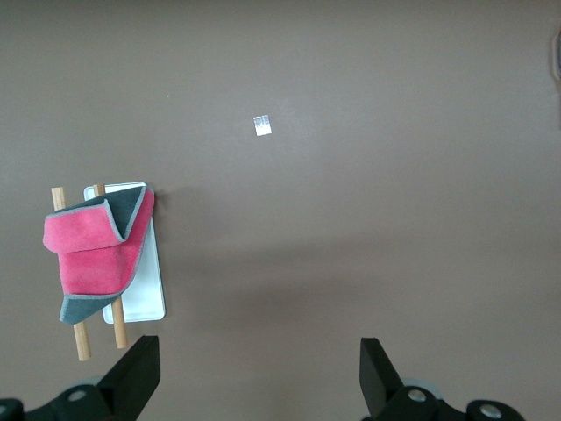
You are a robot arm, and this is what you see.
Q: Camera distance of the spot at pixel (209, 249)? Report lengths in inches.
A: It's roughly 23.2 inches from the lens.
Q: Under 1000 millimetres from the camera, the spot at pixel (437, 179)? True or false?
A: true
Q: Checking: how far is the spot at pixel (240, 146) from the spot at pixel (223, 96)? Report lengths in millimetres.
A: roughly 87 millimetres
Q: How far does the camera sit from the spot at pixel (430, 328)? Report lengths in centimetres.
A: It's 60.3 centimetres away.
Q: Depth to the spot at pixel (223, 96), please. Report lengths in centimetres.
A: It's roughly 56.1 centimetres from the lens.
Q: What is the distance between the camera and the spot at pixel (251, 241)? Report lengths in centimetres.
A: About 58.7 centimetres.
